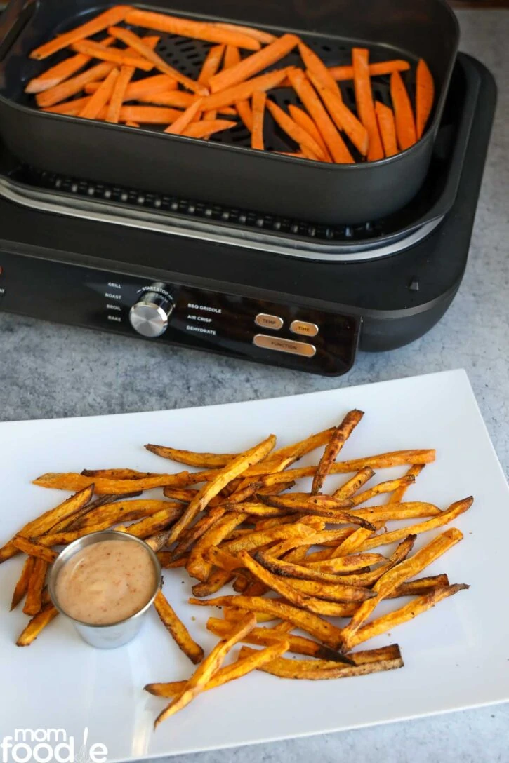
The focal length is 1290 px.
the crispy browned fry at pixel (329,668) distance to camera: 72.7 cm
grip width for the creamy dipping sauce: 5.9 cm
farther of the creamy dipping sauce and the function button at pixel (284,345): the function button
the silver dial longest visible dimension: 3.7 cm
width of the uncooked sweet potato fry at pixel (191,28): 1.1 cm
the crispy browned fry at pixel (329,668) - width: 0.9 cm
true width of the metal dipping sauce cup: 6.2 cm
